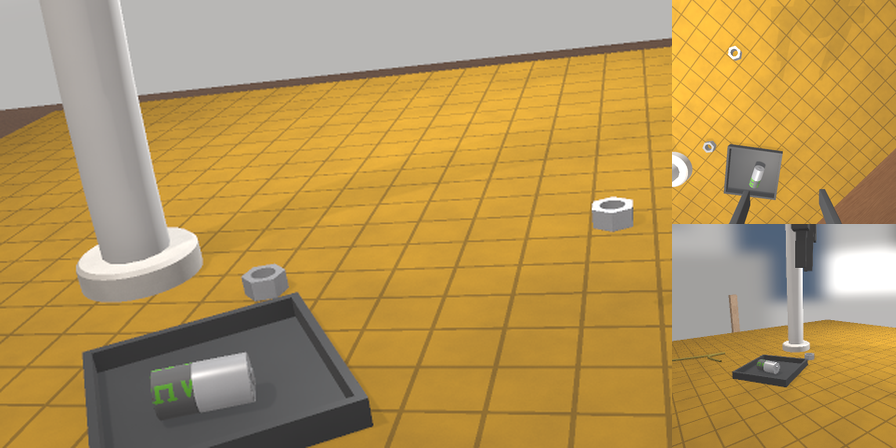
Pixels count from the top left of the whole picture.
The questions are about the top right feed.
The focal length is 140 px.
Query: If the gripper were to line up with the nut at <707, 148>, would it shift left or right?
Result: Left.
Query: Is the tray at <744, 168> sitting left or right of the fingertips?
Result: Left.
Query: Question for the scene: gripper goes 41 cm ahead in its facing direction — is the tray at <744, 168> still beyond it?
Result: No.
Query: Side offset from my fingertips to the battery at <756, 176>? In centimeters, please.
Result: Left by 6.8 cm.
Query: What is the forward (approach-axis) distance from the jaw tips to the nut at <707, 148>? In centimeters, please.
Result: 21.8 cm.
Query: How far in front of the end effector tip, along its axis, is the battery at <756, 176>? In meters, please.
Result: 0.197 m.
